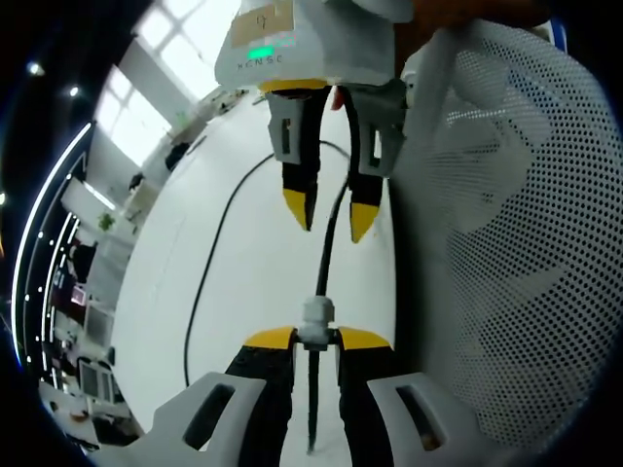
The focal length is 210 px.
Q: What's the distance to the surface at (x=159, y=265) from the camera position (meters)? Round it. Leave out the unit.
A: 0.50
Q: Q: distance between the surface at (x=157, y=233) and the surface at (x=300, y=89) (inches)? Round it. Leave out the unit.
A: 33
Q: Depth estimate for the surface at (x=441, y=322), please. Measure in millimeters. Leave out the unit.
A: 165
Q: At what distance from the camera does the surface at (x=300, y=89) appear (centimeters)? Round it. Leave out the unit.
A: 7
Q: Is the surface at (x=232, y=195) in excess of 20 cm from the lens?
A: Yes.
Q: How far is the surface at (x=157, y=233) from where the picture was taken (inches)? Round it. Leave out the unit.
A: 25
